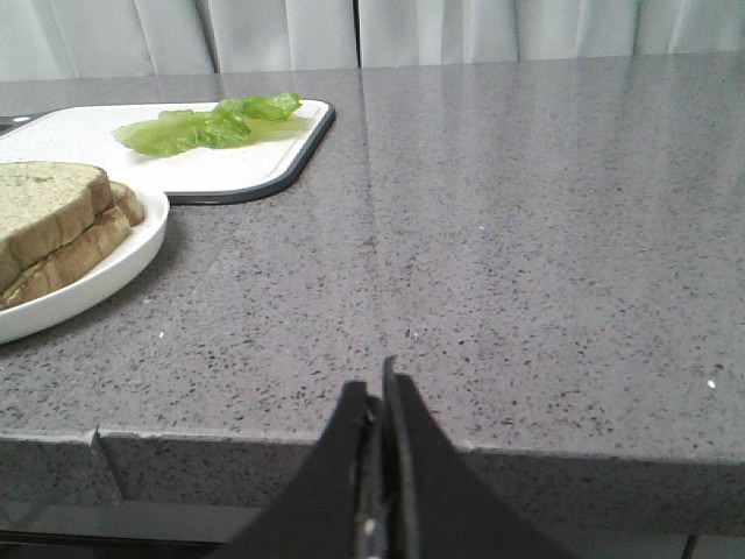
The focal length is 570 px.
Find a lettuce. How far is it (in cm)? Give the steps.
Pixel: (175, 133)
Opposite edges: (116, 138), (289, 115)
Size in pixels = sqrt((289 - 116)**2 + (138 - 115)**2) = 175 px
Real size ~ 13.5 cm
Distance = focal length * real size / size in pixels = 570 * 13.5 / 175 = 44.0 cm
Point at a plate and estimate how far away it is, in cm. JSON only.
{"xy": [133, 255], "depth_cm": 28.2}
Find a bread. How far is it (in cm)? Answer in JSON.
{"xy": [50, 198], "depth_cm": 30.5}
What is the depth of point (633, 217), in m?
0.331
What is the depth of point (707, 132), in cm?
44.8
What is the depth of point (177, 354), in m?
0.246
